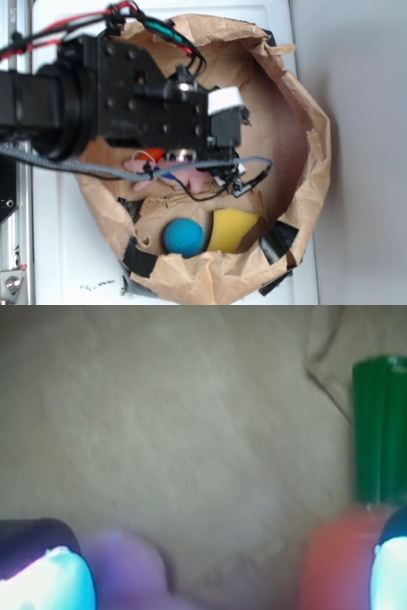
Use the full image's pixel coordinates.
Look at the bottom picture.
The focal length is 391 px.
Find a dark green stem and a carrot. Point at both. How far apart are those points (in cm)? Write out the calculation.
Dark green stem: pixel (392, 428), depth ≈ 9.1 cm
Carrot: pixel (340, 592), depth ≈ 8.6 cm
Difference in the image plane ≈ 3.9 cm
Depth difference = 9.1 − 8.6 = 0.5 cm
Total distance = √(difference in the image plane² + depth difference²) = √(3.9² + 0.5²) = 3.9 cm
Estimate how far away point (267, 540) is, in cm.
8.8
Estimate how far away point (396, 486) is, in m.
0.09
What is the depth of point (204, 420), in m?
0.09
